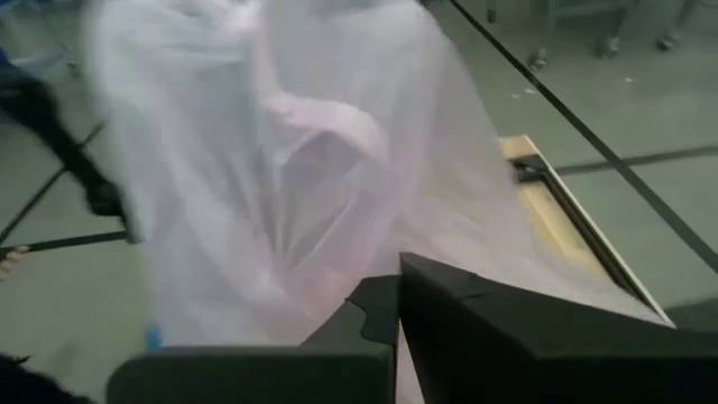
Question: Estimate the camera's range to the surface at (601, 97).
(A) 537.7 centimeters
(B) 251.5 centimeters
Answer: (B) 251.5 centimeters

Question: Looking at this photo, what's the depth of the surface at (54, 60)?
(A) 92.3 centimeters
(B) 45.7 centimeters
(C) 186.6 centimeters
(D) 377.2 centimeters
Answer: (D) 377.2 centimeters

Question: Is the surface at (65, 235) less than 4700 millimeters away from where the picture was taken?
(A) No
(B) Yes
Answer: (B) Yes

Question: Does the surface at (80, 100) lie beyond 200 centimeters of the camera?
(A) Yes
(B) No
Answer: (A) Yes

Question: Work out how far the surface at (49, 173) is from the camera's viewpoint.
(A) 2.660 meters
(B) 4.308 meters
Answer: (A) 2.660 meters

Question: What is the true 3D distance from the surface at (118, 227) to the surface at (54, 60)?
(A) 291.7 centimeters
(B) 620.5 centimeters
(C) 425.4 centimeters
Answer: (A) 291.7 centimeters

